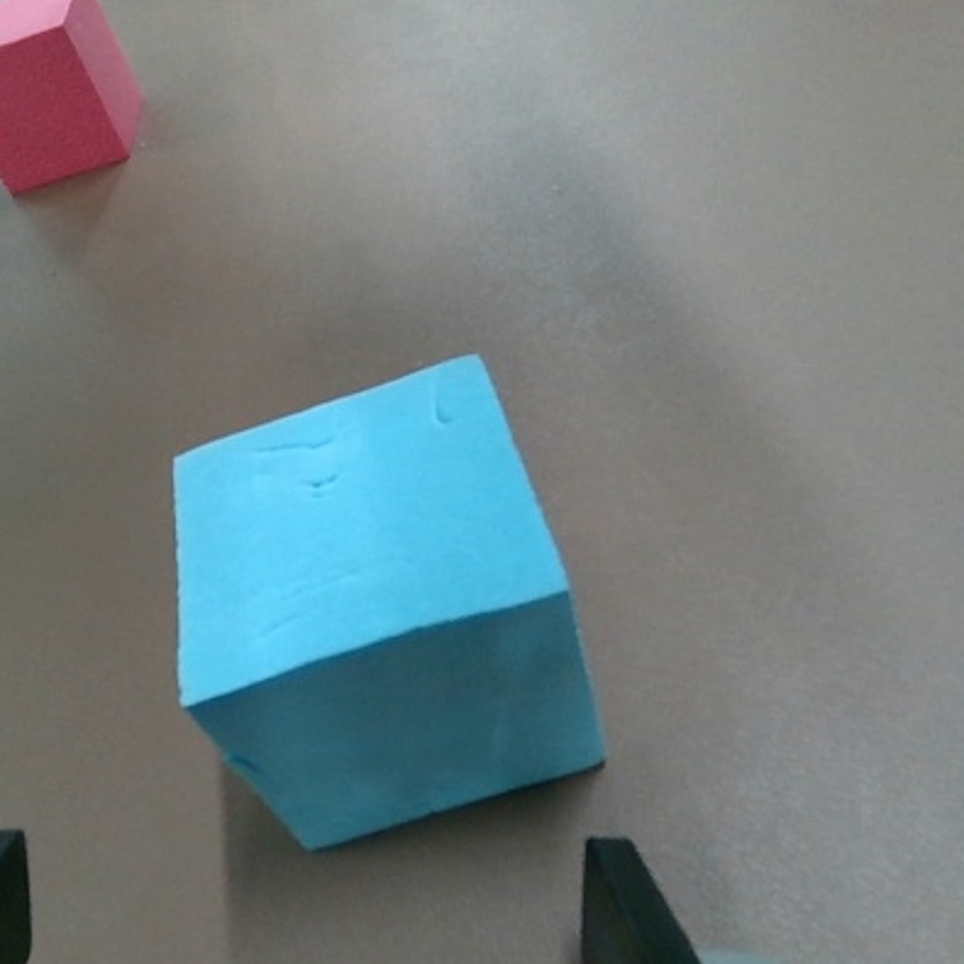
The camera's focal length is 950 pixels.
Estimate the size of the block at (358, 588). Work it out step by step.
True size ≈ 8.2 cm
Endpoints: (305, 410), (426, 814)
Apparent size = √((426 - 305)² + (814 - 410)²) = 422 px
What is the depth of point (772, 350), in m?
0.241
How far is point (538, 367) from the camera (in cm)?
26.1
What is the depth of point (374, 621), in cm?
14.8
